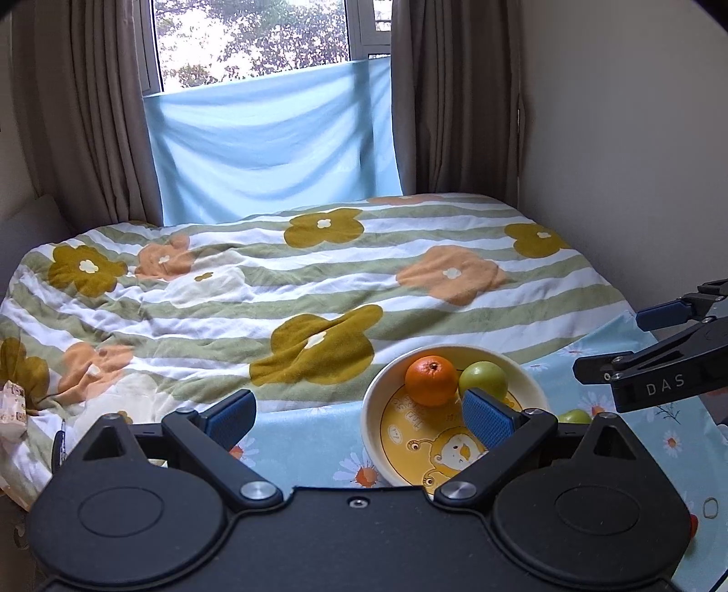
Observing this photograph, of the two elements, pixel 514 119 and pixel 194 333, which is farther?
pixel 514 119

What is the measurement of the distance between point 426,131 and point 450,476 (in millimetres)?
1390

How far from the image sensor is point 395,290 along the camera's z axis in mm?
840

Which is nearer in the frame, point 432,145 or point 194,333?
point 194,333

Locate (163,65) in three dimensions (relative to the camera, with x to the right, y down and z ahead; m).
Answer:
(-0.872, -1.113, 1.008)

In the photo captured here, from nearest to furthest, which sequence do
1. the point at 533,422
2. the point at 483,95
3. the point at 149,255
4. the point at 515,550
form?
the point at 515,550 < the point at 533,422 < the point at 149,255 < the point at 483,95

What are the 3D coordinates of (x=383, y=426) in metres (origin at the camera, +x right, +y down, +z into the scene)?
(0.026, 0.116, 0.347)

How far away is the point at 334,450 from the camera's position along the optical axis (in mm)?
337

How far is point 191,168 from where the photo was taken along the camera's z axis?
1317mm

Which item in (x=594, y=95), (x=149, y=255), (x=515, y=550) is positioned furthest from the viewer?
(x=149, y=255)

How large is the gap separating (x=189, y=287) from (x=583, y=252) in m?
1.351

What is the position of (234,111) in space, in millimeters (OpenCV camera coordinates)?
(-538, -885, 1206)

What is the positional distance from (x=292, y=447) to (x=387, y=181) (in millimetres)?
1437

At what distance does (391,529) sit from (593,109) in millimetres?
1288

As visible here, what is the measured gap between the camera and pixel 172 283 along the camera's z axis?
95.8cm

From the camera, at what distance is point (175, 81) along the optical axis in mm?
1076

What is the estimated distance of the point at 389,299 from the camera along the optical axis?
80.3cm

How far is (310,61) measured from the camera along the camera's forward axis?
116.4cm

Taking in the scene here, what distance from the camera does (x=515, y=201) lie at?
4.603 ft

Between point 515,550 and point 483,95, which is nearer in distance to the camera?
point 515,550

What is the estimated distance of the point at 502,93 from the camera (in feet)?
3.698

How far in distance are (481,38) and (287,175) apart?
3.517 feet

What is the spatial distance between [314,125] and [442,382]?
136.5cm
